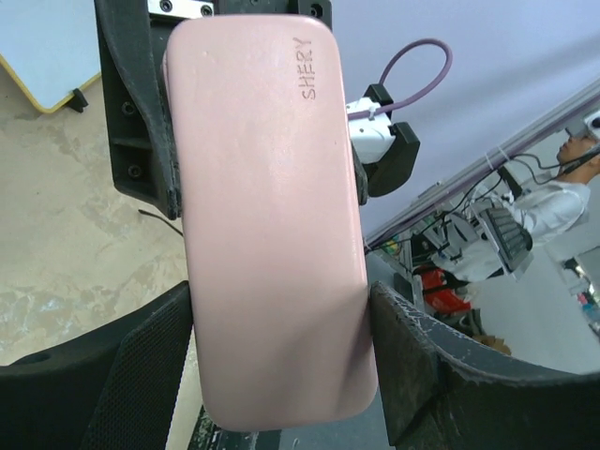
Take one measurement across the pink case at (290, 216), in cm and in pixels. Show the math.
Physical size ~ 6.3 cm
Edges: (183, 229), (358, 209)
Apparent size = sqrt((358 - 183)**2 + (229 - 209)**2) = 176 px
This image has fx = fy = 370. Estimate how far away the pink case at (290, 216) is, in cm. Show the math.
Depth = focal length * physical size / apparent size = 370 * 6.3 / 176 = 13.2 cm
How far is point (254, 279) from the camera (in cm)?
12.6
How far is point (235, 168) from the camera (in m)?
0.131
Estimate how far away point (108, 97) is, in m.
0.168
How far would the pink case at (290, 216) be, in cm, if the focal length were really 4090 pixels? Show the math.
Depth = focal length * physical size / apparent size = 4090 * 6.3 / 176 = 146.4 cm
